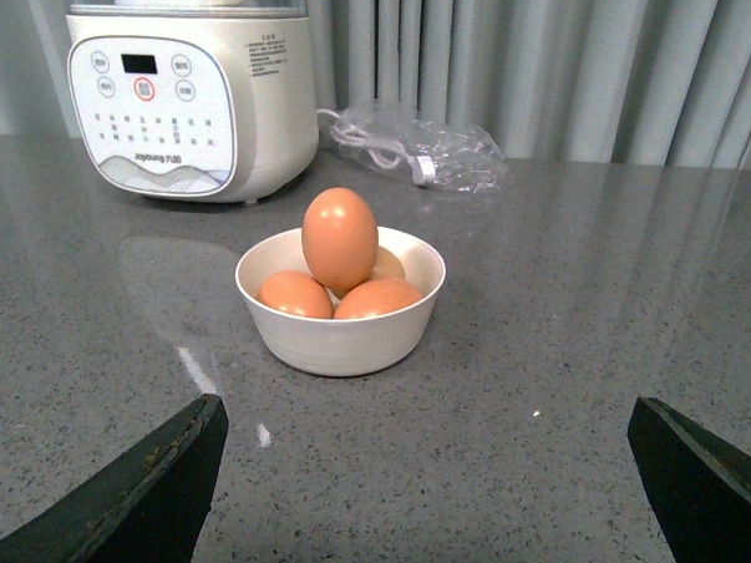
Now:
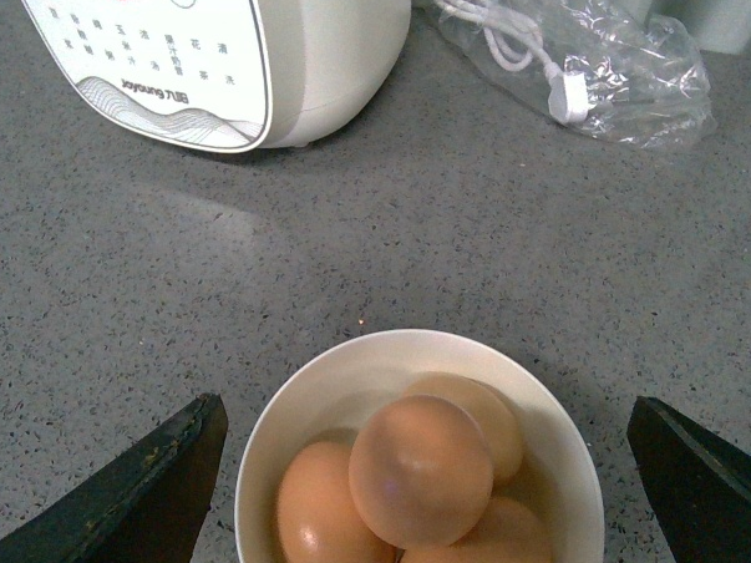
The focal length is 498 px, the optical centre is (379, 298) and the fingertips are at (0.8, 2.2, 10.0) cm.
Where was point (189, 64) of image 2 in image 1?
[185, 135]
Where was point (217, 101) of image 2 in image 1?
[200, 158]
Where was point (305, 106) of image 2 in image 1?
[256, 163]
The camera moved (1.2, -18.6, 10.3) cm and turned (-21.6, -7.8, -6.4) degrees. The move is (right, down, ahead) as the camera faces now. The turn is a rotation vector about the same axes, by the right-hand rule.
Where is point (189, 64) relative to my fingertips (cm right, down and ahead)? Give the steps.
Same point in image 1: (185, 135)
Lens distortion: small
Corrected for the turn = (185, 135) rotated by (21.6, 7.8, 6.4) degrees = (259, -124)
Parallax in y = -124 - 64 = -188 px
Pixels from centre = -124 - 298 = -422 px
Depth = (focal length · move down - pixels from centre · move ahead) / parallax = (498 · (-18.6) - (-422) · 10.3) / (-188) = (-9262.8 - (-4346.6)) / (-188) = -4916.2 / (-188) = 26.1 cm
Right of the camera ≈ -10.1 cm
Down from the camera ≈ -12.5 cm
From the fingertips = (right, down, depth) - fingertips = (-10.1, -12.5, 26.1) - (0.8, 2.2, 10.0) = (-10.9, -14.7, 16.1) cm
Would the fingertips close on that exact spot? no
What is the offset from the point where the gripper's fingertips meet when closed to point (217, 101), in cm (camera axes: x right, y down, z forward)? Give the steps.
Same point in image 1: (200, 158)
Lens distortion: small
Corrected for the turn = (200, 158) rotated by (21.6, 7.8, 6.4) degrees = (276, -90)
Parallax in y = -90 - 101 = -191 px
Pixels from centre = -90 - 298 = -388 px
Depth = (focal length · move down - pixels from centre · move ahead) / parallax = (498 · (-18.6) - (-388) · 10.3) / (-191) = (-9262.8 - (-3996.4)) / (-191) = -5266.4 / (-191) = 27.6 cm
Right of the camera ≈ -9.1 cm
Down from the camera ≈ -11.0 cm
From the fingertips = (right, down, depth) - fingertips = (-9.1, -11.0, 27.6) - (0.8, 2.2, 10.0) = (-9.9, -13.2, 17.6) cm
Would the fingertips close on that exact spot? no
